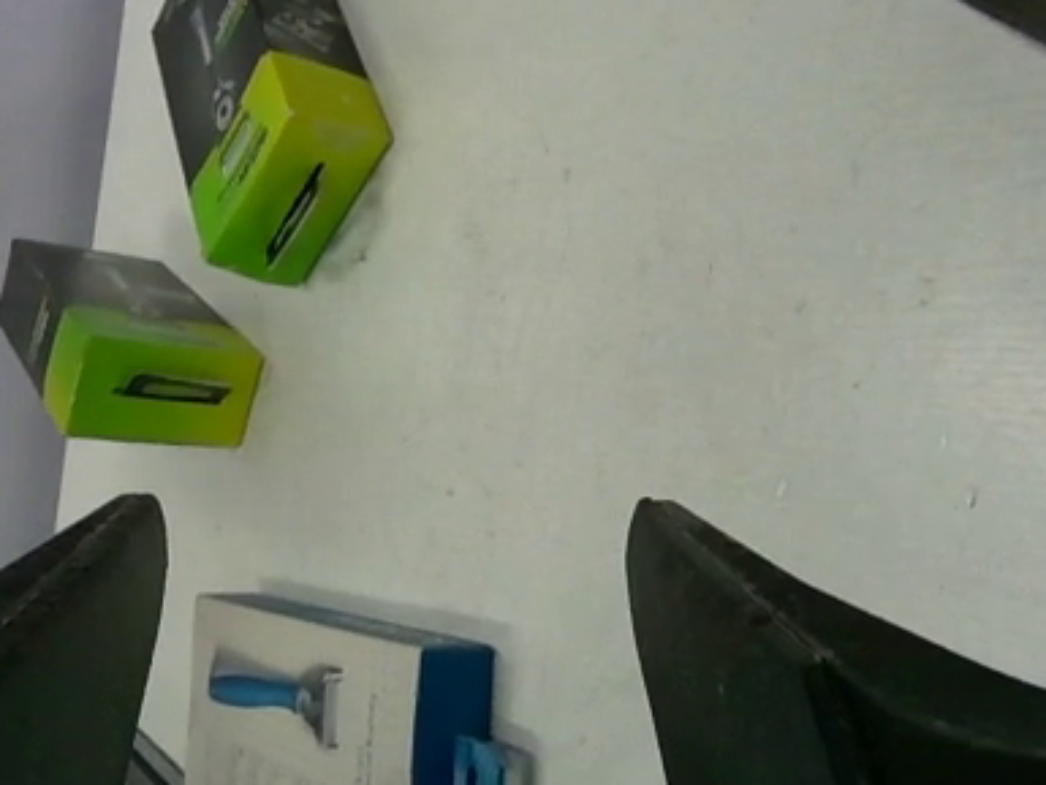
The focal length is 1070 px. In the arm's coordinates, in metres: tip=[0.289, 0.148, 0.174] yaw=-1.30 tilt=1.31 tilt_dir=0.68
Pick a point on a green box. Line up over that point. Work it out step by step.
Green box: at (273, 104)
Going straight down, the gripper lands at: (1029, 540)
Offset right in the picture ≈ -0.271 m
Offset up in the picture ≈ 0.203 m
Picture right, in the arm's axes = (cos(yaw), sin(yaw)) = (cos(-1.30), sin(-1.30)) = (0.267, -0.964)
Picture up, in the arm's axes = (-sin(yaw), cos(yaw)) = (0.964, 0.267)
Move = offset right · picture right + offset up · picture up = -0.271 · (0.267, -0.964) + 0.203 · (0.964, 0.267) = (0.123, 0.315) m
Goal = tip + move = (0.289, 0.148) + (0.123, 0.315) = (0.412, 0.463) m
Distance to move = √(0.123² + 0.315²) = 0.338 m
Lined up to begin with (within 0.02 m)? 0.338 ≥ 0.02, so no
